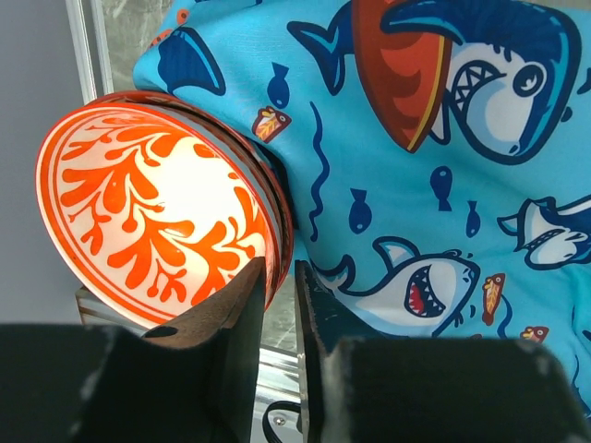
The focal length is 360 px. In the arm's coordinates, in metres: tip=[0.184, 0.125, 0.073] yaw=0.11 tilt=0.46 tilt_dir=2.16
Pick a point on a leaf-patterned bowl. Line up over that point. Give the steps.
Leaf-patterned bowl: pixel (157, 214)
Spot straight below the gripper: (279, 266)
Offset right in the image: about -0.068 m
Offset up in the image: about 0.006 m
Image right, in the arm's axes = (cos(yaw), sin(yaw)) = (cos(0.11), sin(0.11)) = (0.994, 0.110)
Image up, in the arm's axes = (-sin(yaw), cos(yaw)) = (-0.110, 0.994)
Move = offset right * image right + offset up * image up = -0.068 * (0.994, 0.110) + 0.006 * (-0.110, 0.994) = (-0.068, -0.002) m
Target = tip + move = (0.184, 0.125) + (-0.068, -0.002) = (0.116, 0.123) m
Distance to move = sqrt((-0.068)^2 + (-0.002)^2) = 0.068 m
Lined up before moving (within 0.02 m)? 0.068 >= 0.02, so no
